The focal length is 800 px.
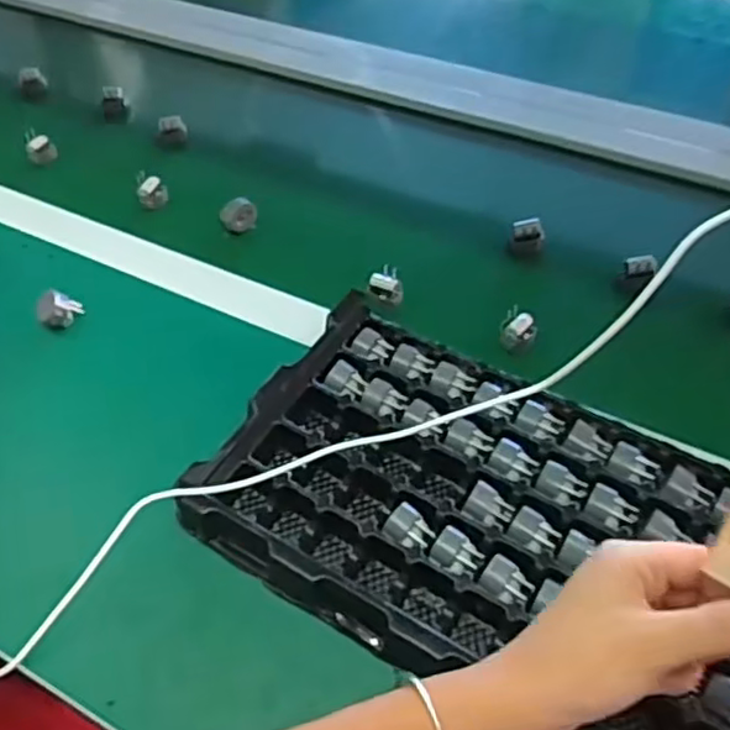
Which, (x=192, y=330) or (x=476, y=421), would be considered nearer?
(x=476, y=421)

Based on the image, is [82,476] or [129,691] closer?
[129,691]

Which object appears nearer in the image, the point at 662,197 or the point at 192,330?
the point at 192,330

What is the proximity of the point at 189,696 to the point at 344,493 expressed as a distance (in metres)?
0.153

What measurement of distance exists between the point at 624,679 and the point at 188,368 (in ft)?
1.586

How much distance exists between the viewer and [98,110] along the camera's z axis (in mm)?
862

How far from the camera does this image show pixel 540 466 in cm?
51.2

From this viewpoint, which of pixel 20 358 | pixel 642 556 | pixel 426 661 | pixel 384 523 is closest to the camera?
pixel 642 556

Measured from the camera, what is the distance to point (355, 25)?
6.000 ft

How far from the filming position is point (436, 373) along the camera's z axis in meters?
0.567

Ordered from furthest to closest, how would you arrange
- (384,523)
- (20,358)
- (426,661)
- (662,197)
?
(662,197) > (20,358) > (384,523) > (426,661)

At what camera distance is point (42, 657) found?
462 mm

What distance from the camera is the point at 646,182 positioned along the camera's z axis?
1.148 meters

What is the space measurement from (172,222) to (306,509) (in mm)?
360

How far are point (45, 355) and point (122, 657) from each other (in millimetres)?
325

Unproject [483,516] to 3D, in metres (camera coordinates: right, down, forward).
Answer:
(0.074, 0.095, 0.496)

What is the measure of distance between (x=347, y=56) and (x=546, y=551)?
1227mm

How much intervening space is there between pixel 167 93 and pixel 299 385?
4.413 ft

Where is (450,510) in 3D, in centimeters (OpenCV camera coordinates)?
(5.2, 9.0, 49.1)

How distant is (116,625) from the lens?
18.35 inches

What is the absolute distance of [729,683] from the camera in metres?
0.421

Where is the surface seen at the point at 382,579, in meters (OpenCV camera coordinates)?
(0.010, 0.132, 0.484)

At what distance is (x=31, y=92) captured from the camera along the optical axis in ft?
2.926
